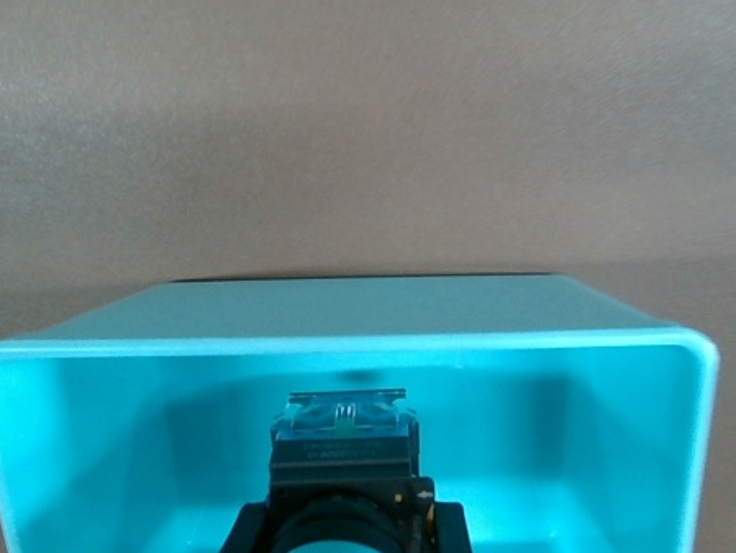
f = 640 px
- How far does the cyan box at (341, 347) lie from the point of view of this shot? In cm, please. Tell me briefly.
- Roughly 12.2 centimeters from the viewpoint.
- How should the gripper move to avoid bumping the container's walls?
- Keep clear of the rim and move slowly
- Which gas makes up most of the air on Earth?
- Nitrogen
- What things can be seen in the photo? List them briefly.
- An open bin, a black gripper with clear parts, and a plain brownish-grey surface
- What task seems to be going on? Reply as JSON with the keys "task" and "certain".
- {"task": "reaching into or over an open container, perhaps to pick up or drop something", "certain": false}
